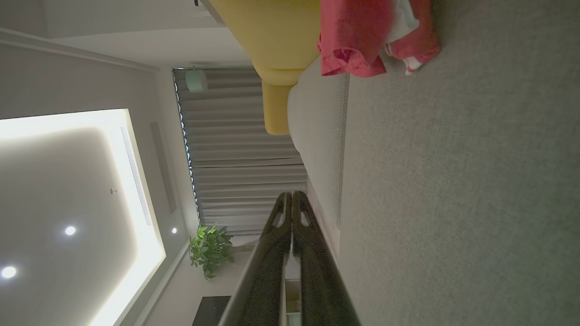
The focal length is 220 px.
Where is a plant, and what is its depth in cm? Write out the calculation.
Location: (210, 245)
Edges: (191, 264), (226, 234)
Apparent span = sqrt((226 - 191)^2 + (264 - 234)^2) = 46 px
True span: about 69.6 cm
Distance = focal length * true span / apparent span = 220 * 69.6 / 46 = 332.9 cm
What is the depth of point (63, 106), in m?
1.846
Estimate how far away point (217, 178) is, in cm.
389.5
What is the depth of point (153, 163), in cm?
326.5
